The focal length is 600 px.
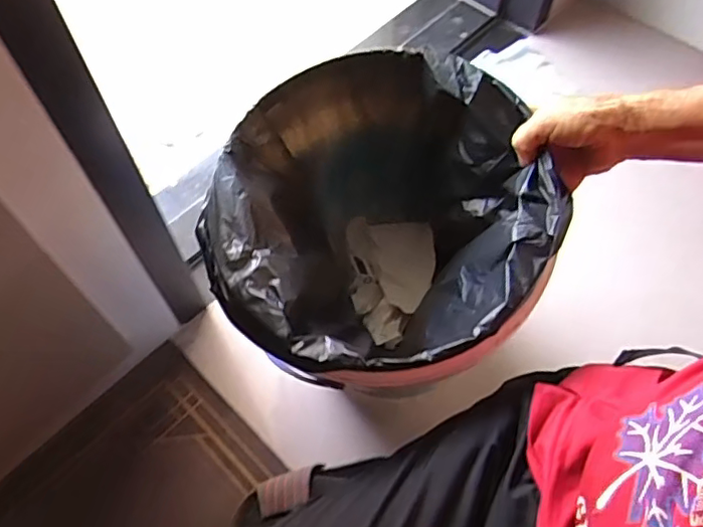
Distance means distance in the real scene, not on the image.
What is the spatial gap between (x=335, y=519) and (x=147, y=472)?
17.94 inches

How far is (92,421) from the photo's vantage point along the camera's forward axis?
789 millimetres

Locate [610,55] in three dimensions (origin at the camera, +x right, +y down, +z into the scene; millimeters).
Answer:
(472, -379, 1123)

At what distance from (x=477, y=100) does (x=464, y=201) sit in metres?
0.101

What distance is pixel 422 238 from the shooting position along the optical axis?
74.9 cm

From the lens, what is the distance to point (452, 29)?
3.676ft

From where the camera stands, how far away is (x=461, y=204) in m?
0.591

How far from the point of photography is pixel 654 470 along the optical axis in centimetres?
30.3

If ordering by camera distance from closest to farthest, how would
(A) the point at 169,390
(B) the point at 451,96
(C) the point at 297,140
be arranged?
(B) the point at 451,96, (C) the point at 297,140, (A) the point at 169,390

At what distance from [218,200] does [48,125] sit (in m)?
0.148

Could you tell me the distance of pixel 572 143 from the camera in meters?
0.484

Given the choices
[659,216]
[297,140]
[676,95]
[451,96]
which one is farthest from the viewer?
[659,216]

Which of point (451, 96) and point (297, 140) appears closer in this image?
point (451, 96)

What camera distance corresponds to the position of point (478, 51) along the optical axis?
1.102m

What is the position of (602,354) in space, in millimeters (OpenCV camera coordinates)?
(405, 147, 995)

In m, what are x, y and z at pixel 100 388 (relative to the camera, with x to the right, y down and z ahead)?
(-0.328, 0.164, 0.758)

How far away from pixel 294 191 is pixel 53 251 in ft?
0.768

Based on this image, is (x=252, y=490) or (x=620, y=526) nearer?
(x=620, y=526)

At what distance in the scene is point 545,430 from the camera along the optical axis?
1.421 ft

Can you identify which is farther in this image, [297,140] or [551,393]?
[297,140]

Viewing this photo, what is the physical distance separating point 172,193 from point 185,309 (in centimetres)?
21.8

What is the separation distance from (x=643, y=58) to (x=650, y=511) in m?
1.047

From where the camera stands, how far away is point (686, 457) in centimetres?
28.7
